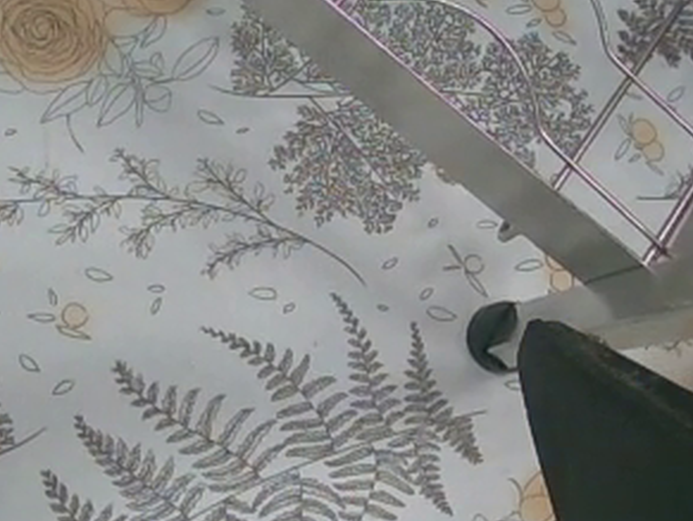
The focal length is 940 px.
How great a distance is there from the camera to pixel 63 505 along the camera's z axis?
26.5cm

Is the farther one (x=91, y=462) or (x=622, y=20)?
(x=622, y=20)

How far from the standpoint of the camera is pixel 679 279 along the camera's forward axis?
22.3 centimetres

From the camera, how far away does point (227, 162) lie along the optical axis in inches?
11.71

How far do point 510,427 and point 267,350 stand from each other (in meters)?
0.084

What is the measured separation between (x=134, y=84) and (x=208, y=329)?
0.268ft

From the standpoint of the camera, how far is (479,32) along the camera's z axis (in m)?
0.335

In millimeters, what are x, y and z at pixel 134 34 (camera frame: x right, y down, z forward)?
(-69, -73, 295)

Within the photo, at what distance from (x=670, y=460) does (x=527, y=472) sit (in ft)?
0.706

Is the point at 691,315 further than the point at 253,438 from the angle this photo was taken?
No

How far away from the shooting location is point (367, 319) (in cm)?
30.3

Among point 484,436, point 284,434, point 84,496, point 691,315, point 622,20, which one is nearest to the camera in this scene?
point 691,315

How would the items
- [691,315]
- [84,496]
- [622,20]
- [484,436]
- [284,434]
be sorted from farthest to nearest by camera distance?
[622,20], [484,436], [284,434], [84,496], [691,315]

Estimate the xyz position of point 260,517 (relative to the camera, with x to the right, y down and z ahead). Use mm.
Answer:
(-26, 77, 282)

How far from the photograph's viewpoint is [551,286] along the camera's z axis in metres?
0.325

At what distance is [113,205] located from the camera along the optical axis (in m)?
0.284

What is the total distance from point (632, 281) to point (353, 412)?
97 millimetres

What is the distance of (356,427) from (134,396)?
70 millimetres

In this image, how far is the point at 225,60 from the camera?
11.95 inches

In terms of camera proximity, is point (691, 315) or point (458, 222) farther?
point (458, 222)

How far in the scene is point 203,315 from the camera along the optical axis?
28.7cm

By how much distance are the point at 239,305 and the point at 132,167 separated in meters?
0.055

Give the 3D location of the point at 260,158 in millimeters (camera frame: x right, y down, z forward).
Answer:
(-28, -33, 301)
